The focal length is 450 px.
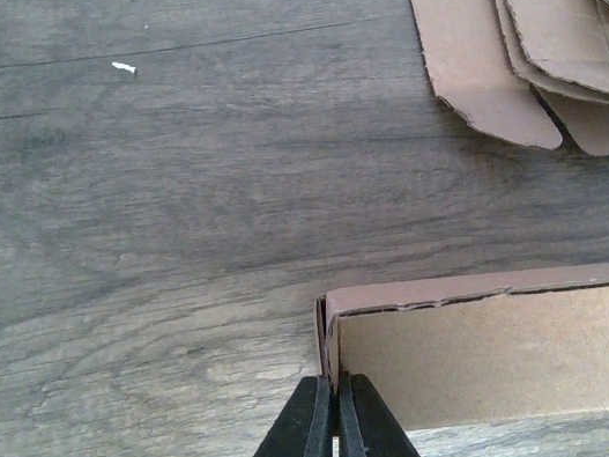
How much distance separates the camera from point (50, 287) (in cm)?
23.8

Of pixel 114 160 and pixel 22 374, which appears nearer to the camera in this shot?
pixel 22 374

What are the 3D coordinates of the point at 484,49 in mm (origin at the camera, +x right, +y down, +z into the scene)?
(107, -106, 263)

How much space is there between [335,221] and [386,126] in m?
0.063

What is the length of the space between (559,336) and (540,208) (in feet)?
0.544

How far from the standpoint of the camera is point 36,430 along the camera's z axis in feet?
0.726

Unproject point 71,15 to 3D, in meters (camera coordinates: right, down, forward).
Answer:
(-0.139, -0.126, 0.278)

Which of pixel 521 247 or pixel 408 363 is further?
pixel 521 247

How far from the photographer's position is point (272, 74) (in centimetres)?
26.6

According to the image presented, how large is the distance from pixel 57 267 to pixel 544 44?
0.964ft

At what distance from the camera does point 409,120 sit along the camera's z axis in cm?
25.7

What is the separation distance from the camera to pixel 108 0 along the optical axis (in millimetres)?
281

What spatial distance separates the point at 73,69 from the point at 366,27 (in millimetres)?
174

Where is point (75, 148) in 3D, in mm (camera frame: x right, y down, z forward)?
(-126, -44, 257)

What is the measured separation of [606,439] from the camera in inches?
8.37

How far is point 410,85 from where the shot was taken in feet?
0.861

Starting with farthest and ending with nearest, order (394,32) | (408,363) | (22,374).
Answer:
(394,32), (22,374), (408,363)

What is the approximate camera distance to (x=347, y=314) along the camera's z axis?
101mm

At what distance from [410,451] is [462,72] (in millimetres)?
246

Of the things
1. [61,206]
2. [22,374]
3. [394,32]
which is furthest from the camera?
[394,32]

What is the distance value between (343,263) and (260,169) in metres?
0.069

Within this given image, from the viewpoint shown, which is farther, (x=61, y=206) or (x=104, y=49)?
(x=104, y=49)

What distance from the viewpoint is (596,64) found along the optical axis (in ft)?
0.817
